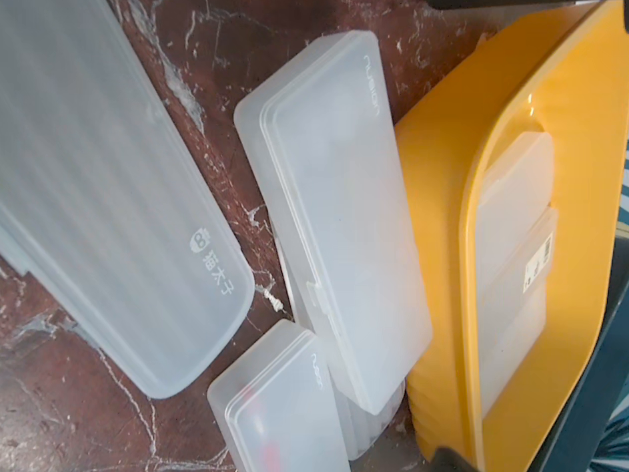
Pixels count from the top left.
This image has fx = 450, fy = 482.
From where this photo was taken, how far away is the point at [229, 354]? 9.8 inches.
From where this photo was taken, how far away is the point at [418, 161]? 10.6 inches.
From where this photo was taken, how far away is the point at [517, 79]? 10.6 inches.
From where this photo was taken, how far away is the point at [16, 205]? 5.2 inches.
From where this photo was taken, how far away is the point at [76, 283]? 5.9 inches.
